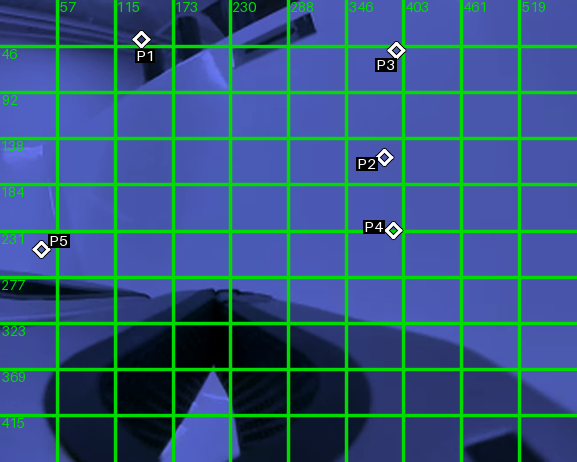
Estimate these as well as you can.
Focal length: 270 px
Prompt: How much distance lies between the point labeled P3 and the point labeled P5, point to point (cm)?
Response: 81.3

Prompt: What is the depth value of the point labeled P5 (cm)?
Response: 50.9

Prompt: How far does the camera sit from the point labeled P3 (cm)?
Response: 20.3

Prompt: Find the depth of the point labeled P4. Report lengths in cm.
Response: 25.0

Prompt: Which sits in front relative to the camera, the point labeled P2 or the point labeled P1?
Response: point labeled P2

